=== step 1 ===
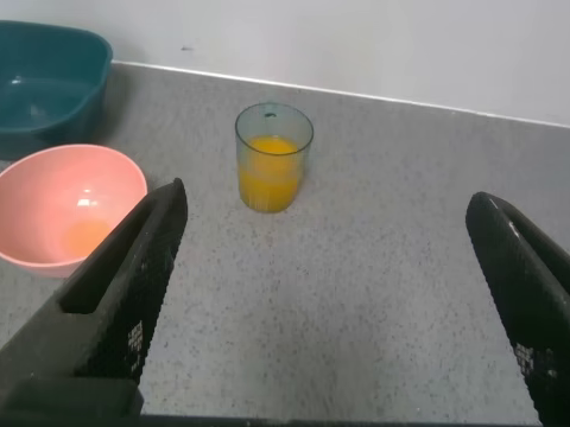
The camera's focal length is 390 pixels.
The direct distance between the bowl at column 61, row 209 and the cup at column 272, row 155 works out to 9.6 inches.
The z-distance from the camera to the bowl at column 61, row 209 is 16.8 inches.
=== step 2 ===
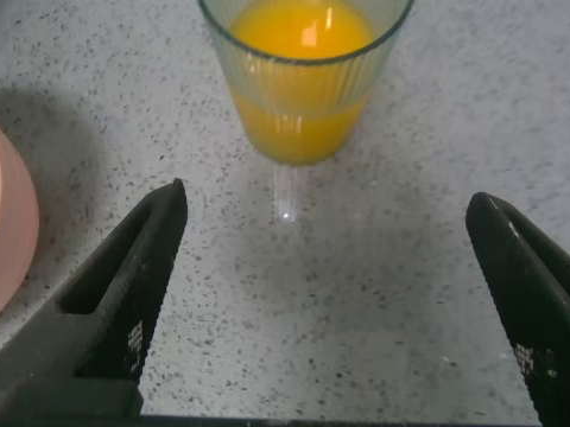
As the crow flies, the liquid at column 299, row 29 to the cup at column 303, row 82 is 2.5 inches.
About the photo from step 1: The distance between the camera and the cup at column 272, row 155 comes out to 15.3 inches.
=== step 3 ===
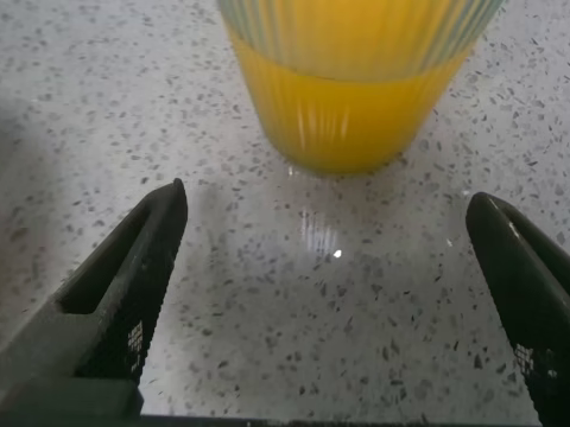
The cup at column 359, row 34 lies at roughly 3.1 inches from the camera.
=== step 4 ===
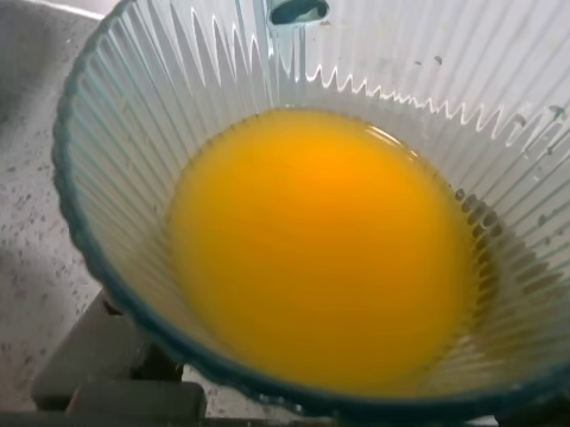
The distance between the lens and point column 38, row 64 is 11.8 inches.
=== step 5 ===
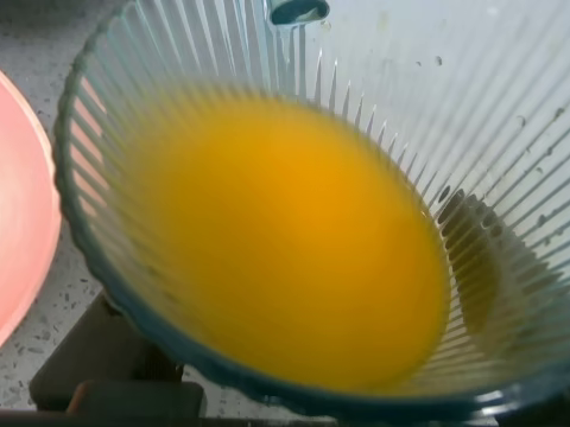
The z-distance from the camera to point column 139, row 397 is 2.5 inches.
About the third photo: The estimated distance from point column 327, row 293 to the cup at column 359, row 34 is 3.6 inches.
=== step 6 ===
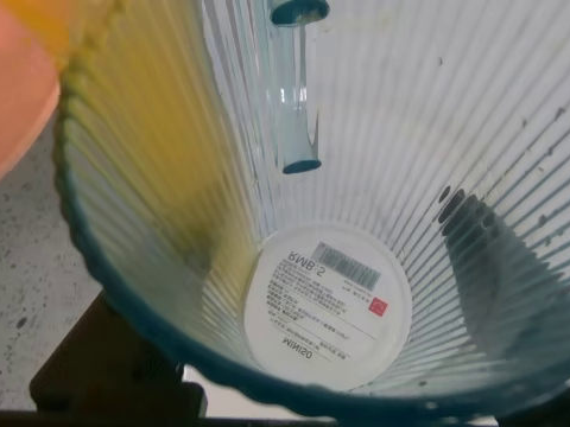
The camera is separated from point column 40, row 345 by 9.2 inches.
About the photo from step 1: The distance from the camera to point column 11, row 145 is 17.2 inches.
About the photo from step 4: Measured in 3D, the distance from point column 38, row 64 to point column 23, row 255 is 6.6 inches.
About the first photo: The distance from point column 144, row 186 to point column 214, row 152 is 6.3 inches.
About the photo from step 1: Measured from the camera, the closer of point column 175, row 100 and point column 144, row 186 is point column 144, row 186.
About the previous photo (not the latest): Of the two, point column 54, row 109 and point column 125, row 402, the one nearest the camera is point column 125, row 402.
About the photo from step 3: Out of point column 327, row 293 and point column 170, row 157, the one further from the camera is point column 170, row 157.
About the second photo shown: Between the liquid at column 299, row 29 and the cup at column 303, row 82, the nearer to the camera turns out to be the cup.
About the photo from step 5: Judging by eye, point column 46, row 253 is 4.7 inches from the camera.
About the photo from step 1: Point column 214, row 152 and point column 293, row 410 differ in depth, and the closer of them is point column 293, row 410.
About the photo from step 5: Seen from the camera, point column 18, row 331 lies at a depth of 6.6 inches.
